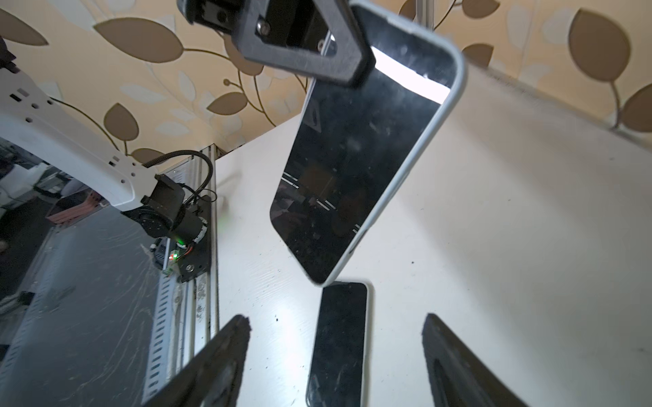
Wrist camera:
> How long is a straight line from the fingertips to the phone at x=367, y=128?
3.5 in.
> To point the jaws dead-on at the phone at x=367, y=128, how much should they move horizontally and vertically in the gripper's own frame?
Right 0.7 in, then up 2.6 in.
